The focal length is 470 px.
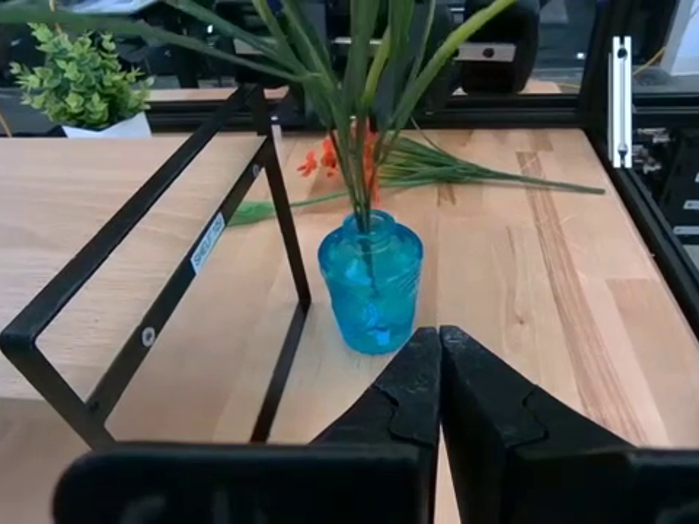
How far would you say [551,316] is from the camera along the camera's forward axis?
36.1 centimetres

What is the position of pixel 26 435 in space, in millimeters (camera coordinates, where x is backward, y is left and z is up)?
(-325, 215, -116)

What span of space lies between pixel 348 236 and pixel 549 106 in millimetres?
468

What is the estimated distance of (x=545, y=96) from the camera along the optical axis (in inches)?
25.83

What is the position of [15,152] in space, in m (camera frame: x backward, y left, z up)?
(-0.316, 0.214, 0.071)

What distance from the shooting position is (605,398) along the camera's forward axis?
0.300 metres

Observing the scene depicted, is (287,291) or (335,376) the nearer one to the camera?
(335,376)

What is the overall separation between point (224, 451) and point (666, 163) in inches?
29.44

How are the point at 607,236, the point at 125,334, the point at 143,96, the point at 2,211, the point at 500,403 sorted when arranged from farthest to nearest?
the point at 143,96, the point at 607,236, the point at 2,211, the point at 125,334, the point at 500,403

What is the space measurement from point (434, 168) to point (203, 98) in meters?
0.448

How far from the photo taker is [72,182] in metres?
0.277

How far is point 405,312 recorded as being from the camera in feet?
1.089

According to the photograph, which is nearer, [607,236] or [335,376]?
[335,376]

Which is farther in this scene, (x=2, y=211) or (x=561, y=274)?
(x=561, y=274)

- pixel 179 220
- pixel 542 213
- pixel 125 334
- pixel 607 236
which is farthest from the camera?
pixel 542 213

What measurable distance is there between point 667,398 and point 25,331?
348 millimetres

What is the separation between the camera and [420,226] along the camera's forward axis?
0.470m

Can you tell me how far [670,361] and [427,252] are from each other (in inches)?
8.33

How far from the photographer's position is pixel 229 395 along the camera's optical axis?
0.334 metres

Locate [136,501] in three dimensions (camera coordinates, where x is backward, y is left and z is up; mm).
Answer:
(-38, 17, -19)

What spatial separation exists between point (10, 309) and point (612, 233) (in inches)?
18.01

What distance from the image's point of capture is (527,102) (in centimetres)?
65.0

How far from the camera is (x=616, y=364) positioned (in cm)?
32.0
